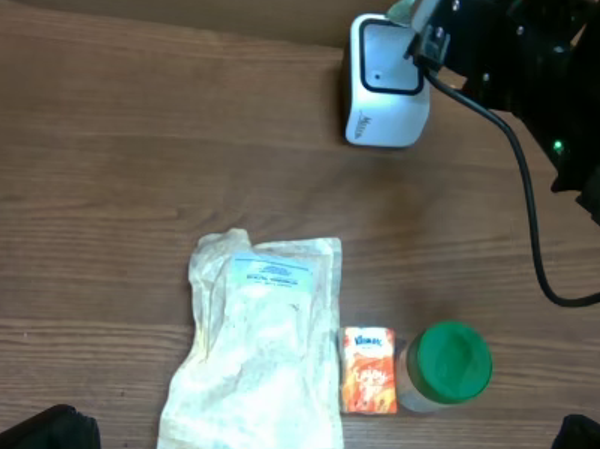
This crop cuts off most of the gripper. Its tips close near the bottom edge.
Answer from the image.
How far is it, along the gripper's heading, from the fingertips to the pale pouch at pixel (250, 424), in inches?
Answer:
~9.1 in
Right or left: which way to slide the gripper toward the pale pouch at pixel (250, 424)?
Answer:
Left
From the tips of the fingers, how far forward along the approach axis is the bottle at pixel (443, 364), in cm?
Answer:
~24.6 cm
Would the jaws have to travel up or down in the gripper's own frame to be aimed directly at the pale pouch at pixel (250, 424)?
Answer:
Down
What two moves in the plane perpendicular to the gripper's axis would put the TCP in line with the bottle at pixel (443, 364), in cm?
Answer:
9.9 cm to the right, 17.4 cm down
